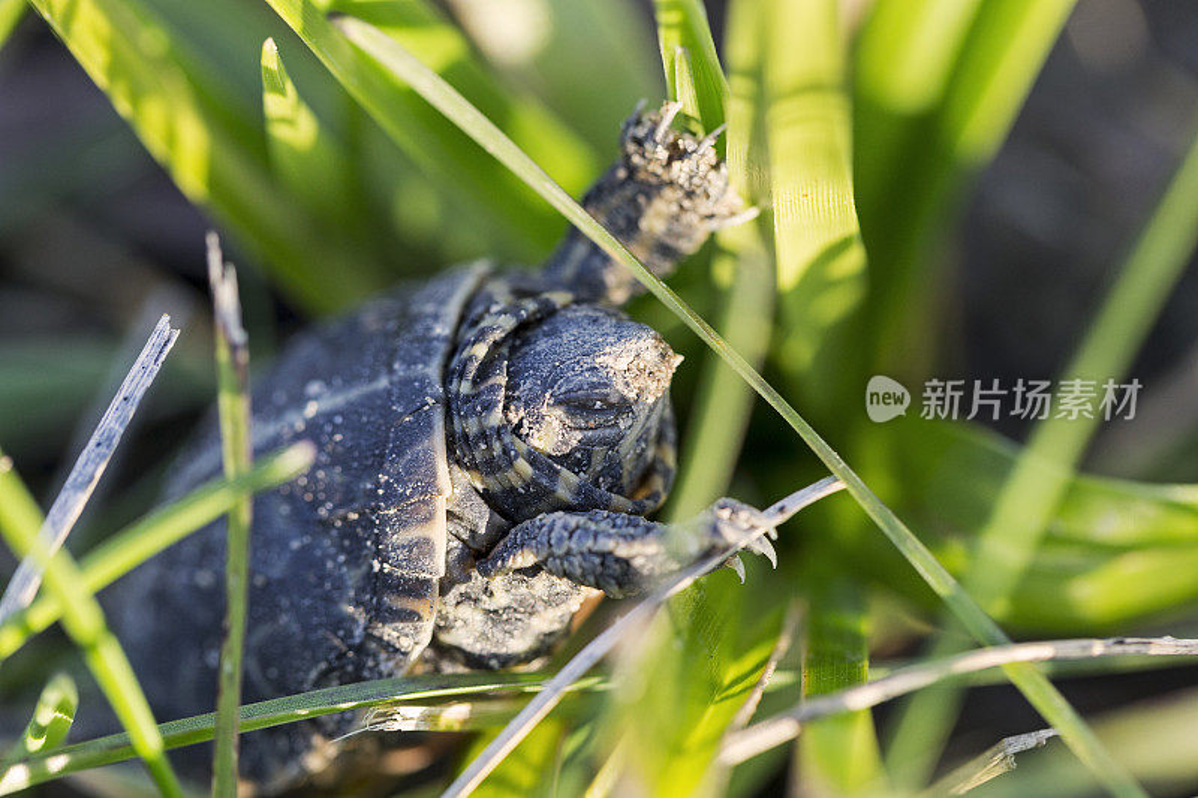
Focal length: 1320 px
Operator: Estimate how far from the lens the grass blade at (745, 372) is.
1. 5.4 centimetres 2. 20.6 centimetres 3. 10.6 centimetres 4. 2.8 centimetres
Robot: 1
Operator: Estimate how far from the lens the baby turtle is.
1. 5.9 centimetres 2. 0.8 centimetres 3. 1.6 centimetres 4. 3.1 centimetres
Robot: 1
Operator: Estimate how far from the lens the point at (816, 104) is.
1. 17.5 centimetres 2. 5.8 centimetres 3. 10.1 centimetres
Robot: 2
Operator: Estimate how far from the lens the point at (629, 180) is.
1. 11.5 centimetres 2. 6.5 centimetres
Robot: 2
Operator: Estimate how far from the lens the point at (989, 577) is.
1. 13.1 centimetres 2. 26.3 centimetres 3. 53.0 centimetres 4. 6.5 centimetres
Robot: 4
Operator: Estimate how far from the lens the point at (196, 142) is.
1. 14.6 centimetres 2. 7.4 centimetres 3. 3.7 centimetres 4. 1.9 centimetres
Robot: 2
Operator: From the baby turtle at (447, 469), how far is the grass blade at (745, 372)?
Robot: 1.4 centimetres
